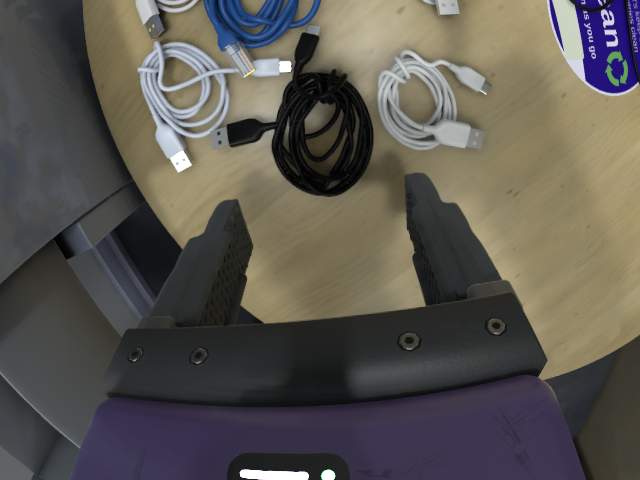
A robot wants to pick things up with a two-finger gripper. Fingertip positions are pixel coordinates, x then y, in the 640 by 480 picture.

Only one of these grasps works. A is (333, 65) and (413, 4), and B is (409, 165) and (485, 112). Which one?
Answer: B

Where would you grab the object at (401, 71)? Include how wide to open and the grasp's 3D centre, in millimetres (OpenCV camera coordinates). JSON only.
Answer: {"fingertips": [[392, 44], [464, 161]], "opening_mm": 89, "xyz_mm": [69, -83, 186]}

